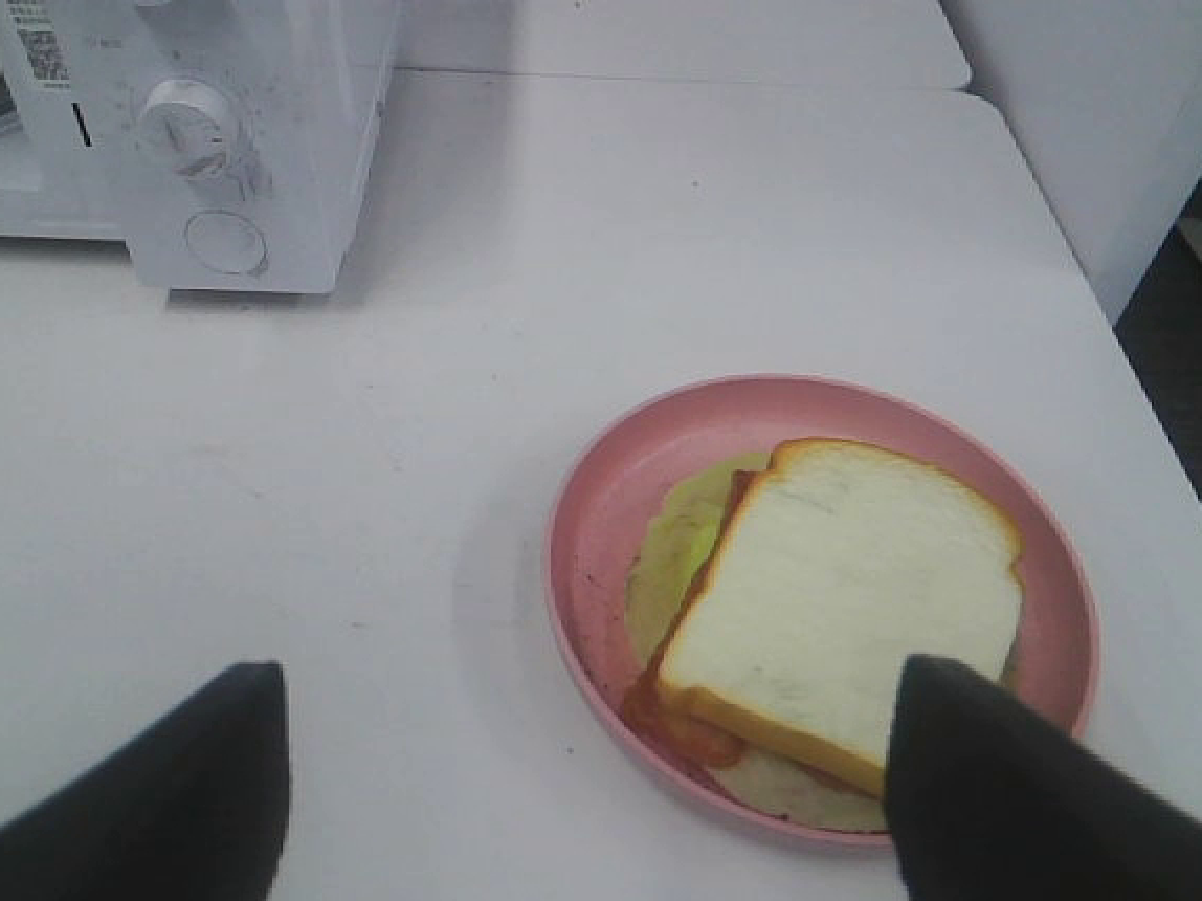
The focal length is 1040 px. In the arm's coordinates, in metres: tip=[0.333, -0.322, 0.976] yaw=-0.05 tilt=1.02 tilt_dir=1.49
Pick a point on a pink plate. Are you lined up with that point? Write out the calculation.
Pink plate: pixel (595, 547)
Spot straight below the gripper: below the picture
Gap right in the picture ≈ 0.023 m
Gap up in the picture ≈ 0.182 m
Picture right, in the arm's axes = (cos(yaw), sin(yaw)) = (cos(-0.05), sin(-0.05)) = (0.999, -0.050)
Picture up, in the arm's axes = (-sin(yaw), cos(yaw)) = (0.050, 0.999)
Move = gap right × picture right + gap up × picture up = 0.023 × (0.999, -0.050) + 0.182 × (0.050, 0.999) = (0.032, 0.181) m
New position = tip + move = (0.333, -0.322) + (0.032, 0.181) = (0.365, -0.141) m
Length of the move = √(0.032² + 0.181²) = 0.184 m
Lined up (within 0.02 m)? 0.184 ≥ 0.02, so no
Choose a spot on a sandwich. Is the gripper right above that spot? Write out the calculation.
Sandwich: pixel (840, 604)
Spot straight below the gripper: below the picture
Gap right in the picture ≈ 0.104 m
Gap up in the picture ≈ 0.134 m
Picture right, in the arm's axes = (cos(yaw), sin(yaw)) = (cos(-0.05), sin(-0.05)) = (0.999, -0.050)
Picture up, in the arm's axes = (-sin(yaw), cos(yaw)) = (0.050, 0.999)
Move = gap right × picture right + gap up × picture up = 0.104 × (0.999, -0.050) + 0.134 × (0.050, 0.999) = (0.111, 0.129) m
New position = tip + move = (0.333, -0.322) + (0.111, 0.129) = (0.444, -0.193) m
Length of the move = √(0.111² + 0.129²) = 0.170 m
Lined up (within 0.02 m)? 0.170 ≥ 0.02, so no
